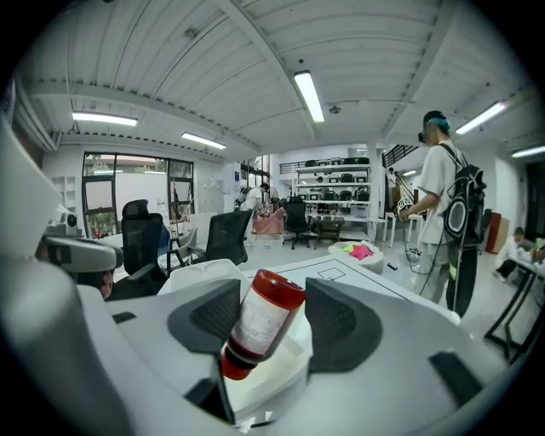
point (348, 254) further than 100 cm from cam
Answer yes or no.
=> Yes.
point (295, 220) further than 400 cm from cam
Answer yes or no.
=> No.
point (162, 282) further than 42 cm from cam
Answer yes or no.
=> Yes.
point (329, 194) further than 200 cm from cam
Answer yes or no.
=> Yes.
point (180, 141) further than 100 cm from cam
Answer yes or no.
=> Yes.
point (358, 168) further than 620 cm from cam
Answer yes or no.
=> No.
